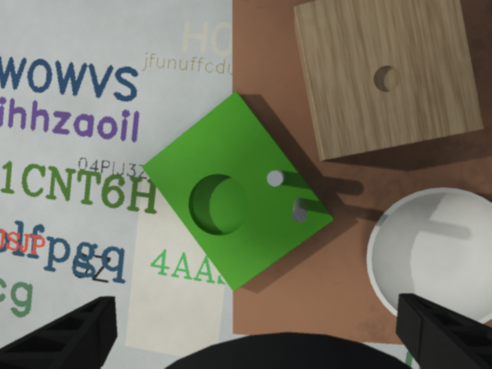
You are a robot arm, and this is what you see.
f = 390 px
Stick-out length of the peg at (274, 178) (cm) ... 2.8
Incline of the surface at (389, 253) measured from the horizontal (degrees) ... 21
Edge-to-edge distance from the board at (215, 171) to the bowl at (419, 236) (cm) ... 2.5
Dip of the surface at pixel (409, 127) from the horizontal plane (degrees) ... 0
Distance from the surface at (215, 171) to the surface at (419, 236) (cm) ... 14.6
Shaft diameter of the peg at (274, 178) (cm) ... 1.0
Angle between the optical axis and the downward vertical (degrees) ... 8
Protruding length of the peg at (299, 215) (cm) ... 6.6
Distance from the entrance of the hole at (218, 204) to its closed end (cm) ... 1.2
